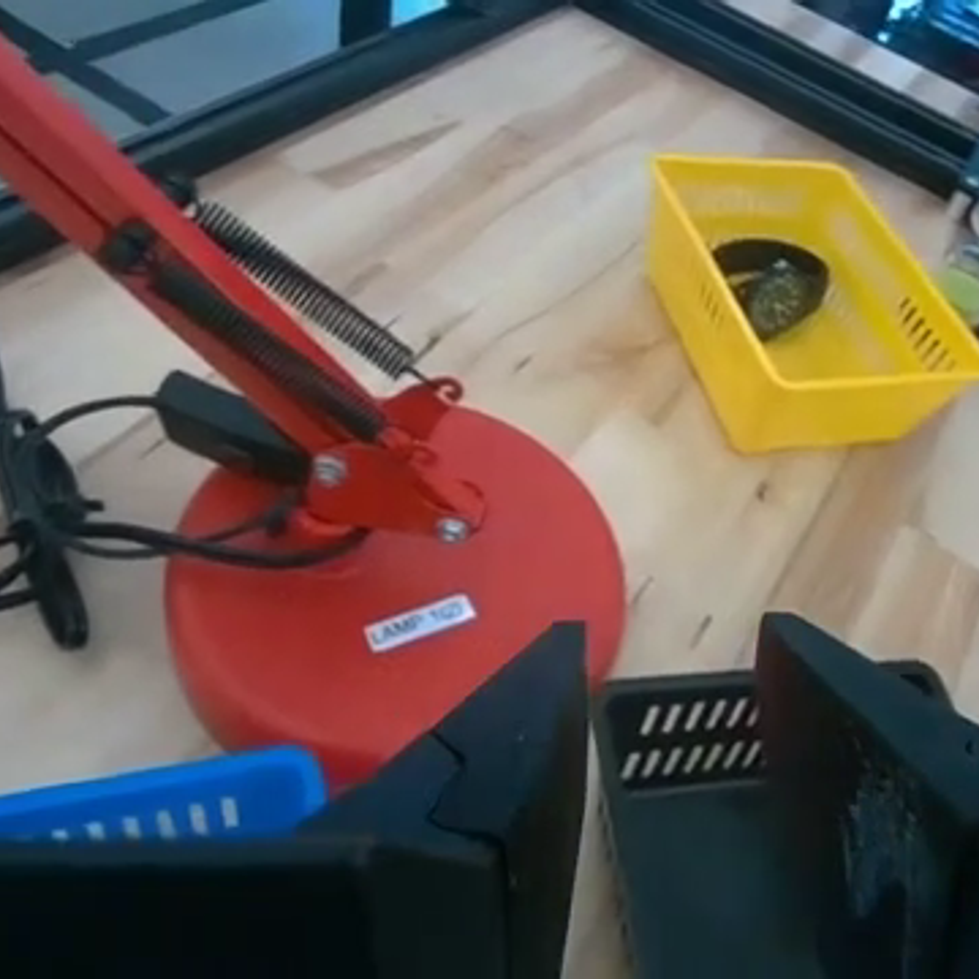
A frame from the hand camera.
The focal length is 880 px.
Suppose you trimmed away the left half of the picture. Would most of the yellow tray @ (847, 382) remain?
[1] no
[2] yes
[2]
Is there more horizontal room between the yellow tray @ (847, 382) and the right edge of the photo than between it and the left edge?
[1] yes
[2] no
[2]
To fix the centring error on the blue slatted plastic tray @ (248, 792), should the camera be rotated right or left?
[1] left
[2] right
[1]
